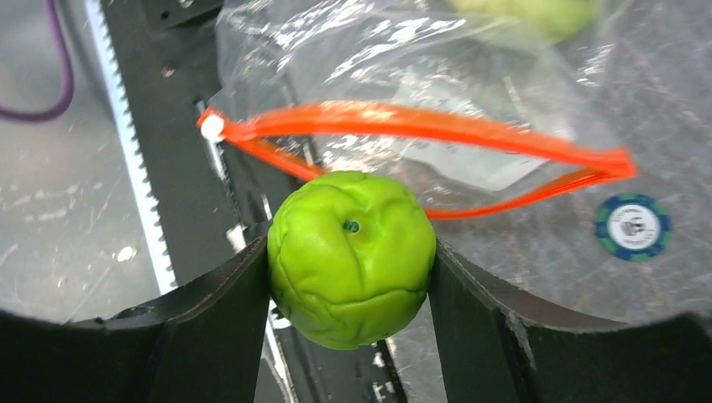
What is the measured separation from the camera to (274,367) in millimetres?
227

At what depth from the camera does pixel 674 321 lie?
3.8 cm

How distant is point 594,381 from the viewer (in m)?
0.050

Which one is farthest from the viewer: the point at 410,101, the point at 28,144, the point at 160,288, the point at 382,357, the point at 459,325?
the point at 28,144

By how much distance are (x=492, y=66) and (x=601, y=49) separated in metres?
0.105

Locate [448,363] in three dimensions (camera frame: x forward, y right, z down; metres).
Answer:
(0.113, 0.030, 0.050)

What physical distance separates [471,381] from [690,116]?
0.768 feet

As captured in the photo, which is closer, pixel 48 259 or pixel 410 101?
pixel 410 101

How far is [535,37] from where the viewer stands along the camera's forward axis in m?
0.168

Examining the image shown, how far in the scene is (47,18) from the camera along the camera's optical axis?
281 millimetres

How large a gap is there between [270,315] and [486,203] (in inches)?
6.05

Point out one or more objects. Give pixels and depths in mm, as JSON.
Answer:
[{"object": "round green fruit", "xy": [350, 253], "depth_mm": 114}]

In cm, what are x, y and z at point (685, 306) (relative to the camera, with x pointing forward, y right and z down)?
(20.5, 18.8, 5.9)

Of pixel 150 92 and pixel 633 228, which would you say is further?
pixel 150 92

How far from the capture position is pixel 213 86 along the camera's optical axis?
254mm

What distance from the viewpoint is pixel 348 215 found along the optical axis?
4.68 inches

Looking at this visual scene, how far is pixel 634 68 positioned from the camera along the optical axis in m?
0.224

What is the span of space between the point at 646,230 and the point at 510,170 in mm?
90
